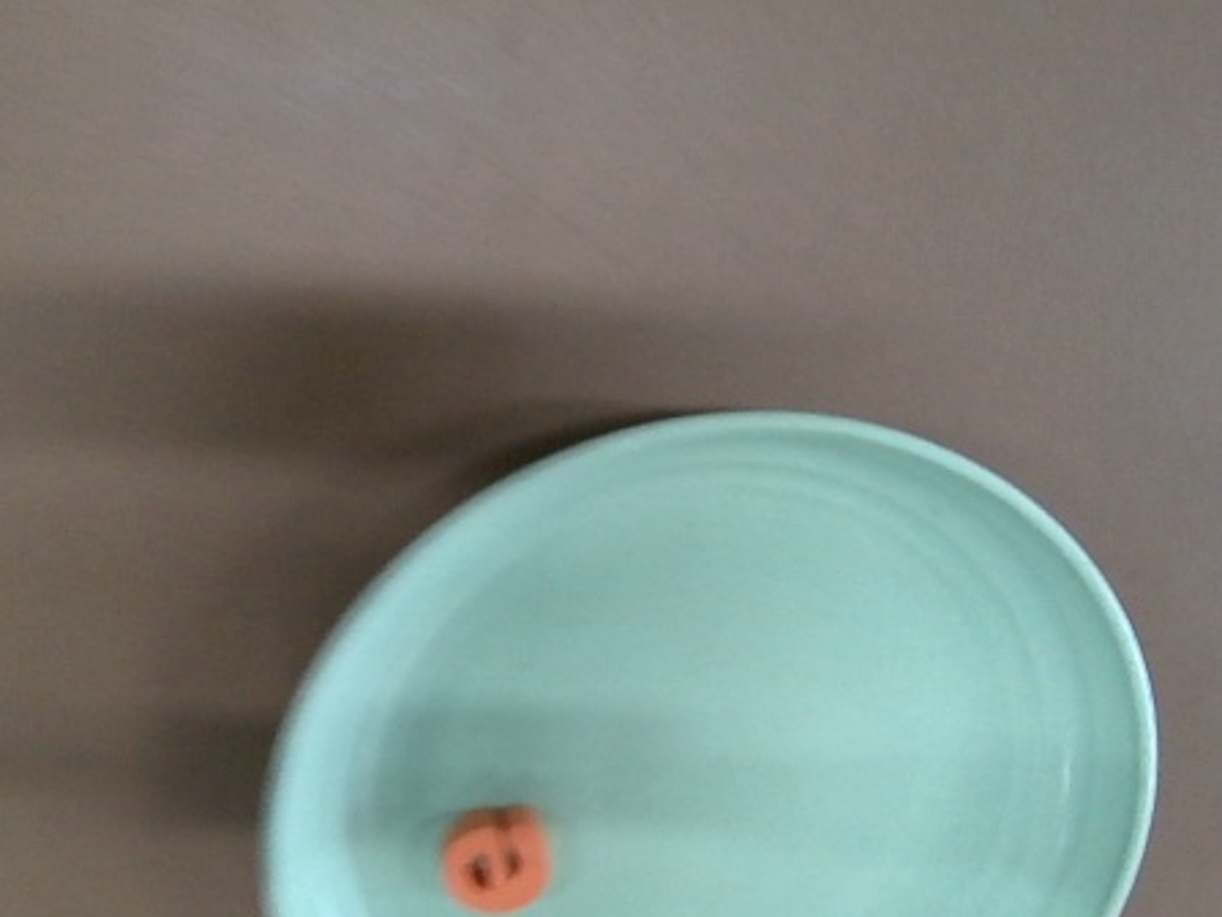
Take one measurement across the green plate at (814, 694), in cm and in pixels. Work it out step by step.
Actual size ≈ 19.4 cm
Edges: (268, 905), (1148, 680)
Size in the image = sqrt((1148 - 268)^2 + (905 - 680)^2) = 908 px
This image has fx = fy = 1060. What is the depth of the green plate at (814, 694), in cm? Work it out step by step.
Depth = focal length * actual size / size in the image = 1060 * 19.4 / 908 = 22.6 cm
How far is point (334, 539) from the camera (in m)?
0.230
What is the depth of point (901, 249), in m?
0.216
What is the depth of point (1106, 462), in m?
0.233
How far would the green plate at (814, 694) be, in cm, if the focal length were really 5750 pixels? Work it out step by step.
Depth = focal length * actual size / size in the image = 5750 * 19.4 / 908 = 122.9 cm
